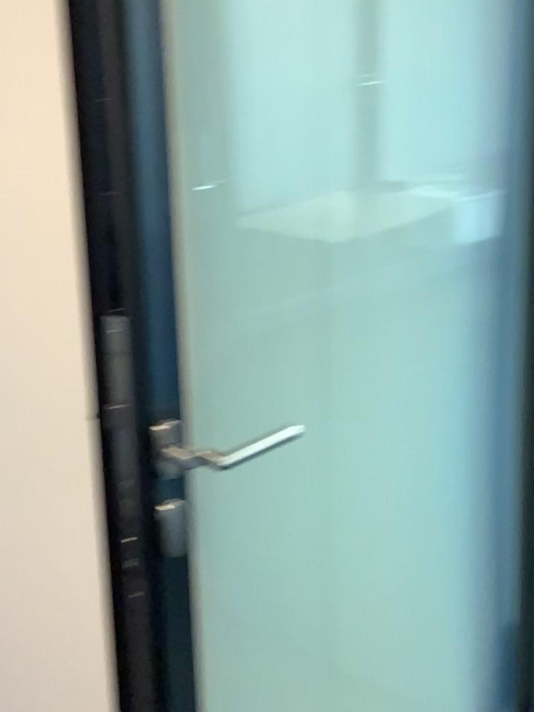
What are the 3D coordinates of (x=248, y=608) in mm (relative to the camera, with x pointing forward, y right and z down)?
(1738, -27, 367)

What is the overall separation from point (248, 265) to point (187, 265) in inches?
4.9

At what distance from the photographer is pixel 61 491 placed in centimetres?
179

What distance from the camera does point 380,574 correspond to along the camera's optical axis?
1995 millimetres

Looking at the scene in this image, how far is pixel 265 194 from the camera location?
1581 millimetres

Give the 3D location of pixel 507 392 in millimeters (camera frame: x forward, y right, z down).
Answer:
(2167, 437, 66)

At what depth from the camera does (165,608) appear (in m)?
1.42

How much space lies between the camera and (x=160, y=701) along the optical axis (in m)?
1.46

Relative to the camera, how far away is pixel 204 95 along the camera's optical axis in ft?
4.77

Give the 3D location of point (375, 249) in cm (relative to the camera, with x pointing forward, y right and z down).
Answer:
(180, 17, -16)

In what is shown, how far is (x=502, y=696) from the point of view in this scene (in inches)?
92.2

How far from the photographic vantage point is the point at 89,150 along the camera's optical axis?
4.11 ft

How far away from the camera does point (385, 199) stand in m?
1.80
